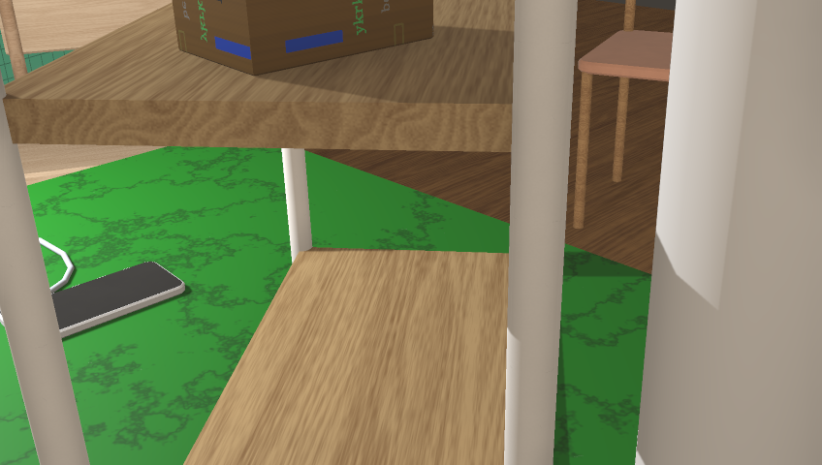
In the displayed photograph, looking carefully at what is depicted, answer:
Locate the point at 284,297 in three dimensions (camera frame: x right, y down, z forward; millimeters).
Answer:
(-108, 56, 747)

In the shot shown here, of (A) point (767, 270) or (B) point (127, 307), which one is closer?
(A) point (767, 270)

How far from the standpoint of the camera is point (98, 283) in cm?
80.2

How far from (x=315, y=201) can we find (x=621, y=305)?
1.255 ft

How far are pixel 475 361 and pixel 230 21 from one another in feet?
1.209

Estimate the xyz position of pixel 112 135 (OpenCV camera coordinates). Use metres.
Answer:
(-0.114, -0.037, 0.333)

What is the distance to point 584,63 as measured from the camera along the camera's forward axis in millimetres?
2189

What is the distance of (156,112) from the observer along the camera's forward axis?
32.7 centimetres

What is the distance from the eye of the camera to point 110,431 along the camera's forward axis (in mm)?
615

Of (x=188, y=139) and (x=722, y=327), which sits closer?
(x=722, y=327)

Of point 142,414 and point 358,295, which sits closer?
point 142,414

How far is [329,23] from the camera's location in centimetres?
36.7

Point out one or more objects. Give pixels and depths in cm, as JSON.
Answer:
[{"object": "phone", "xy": [112, 296], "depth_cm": 77.7}]

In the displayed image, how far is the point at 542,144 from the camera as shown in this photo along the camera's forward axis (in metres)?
0.303

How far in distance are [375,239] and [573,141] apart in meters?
2.245

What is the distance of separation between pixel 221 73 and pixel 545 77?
0.460ft

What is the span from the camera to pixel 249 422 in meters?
0.590

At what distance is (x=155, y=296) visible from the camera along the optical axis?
778mm
